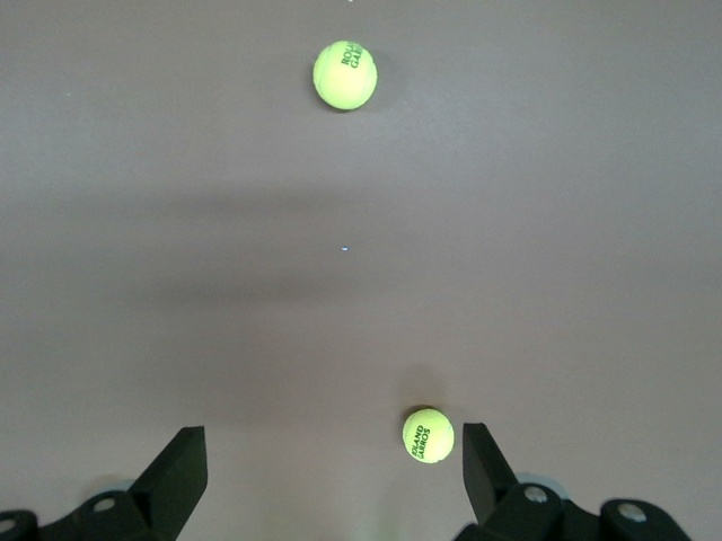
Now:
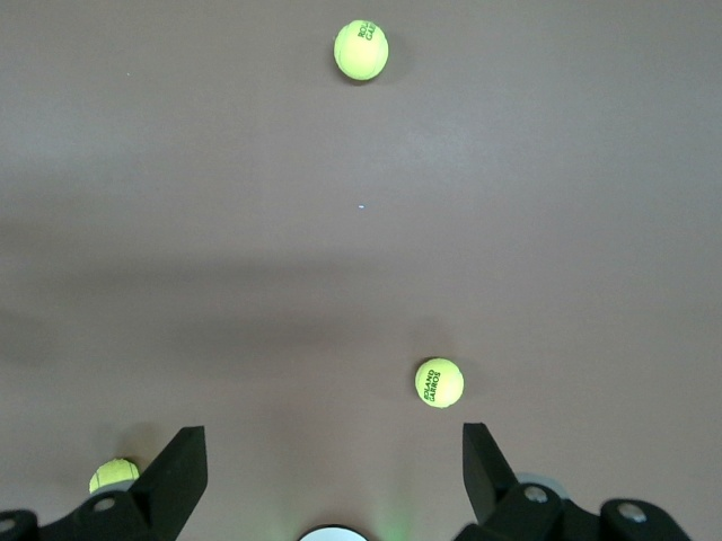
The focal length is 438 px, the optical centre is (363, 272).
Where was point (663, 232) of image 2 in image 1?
[670, 276]
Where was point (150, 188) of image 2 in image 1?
[102, 227]
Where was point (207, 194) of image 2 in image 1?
[168, 234]
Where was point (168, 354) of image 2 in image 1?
[132, 405]
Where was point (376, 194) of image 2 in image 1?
[361, 235]
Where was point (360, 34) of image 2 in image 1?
[344, 60]
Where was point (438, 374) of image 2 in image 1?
[427, 431]
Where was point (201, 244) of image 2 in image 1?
[164, 288]
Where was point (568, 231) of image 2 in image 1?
[569, 275]
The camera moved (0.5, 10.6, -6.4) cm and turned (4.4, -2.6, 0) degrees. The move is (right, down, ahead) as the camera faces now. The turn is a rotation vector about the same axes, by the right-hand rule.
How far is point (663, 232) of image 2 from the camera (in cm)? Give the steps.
In image 1: (670, 276)
Lens distortion: small
With the camera's turn undone = (670, 276) rotated by (-4.4, 2.6, 0) degrees = (702, 310)
Shift in y = 310 - 232 = 78 px
Pixels from centre = 310 - 272 = 38 px
Depth = (focal length * move down - pixels from centre * move ahead) / shift = (438 * 10.6 - 38 * (-6.4)) / 78 = (4642.8 - (-243.2)) / 78 = 4886 / 78 = 62.6 cm
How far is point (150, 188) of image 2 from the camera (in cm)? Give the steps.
In image 1: (102, 227)
Lens distortion: small
With the camera's turn undone = (102, 227) rotated by (-4.4, 2.6, 0) degrees = (129, 262)
Shift in y = 262 - 188 = 74 px
Pixels from centre = 262 - 272 = -10 px
Depth = (focal length * move down - pixels from centre * move ahead) / shift = (438 * 10.6 - (-10) * (-6.4)) / 74 = (4642.8 - 64) / 74 = 4578.8 / 74 = 61.9 cm
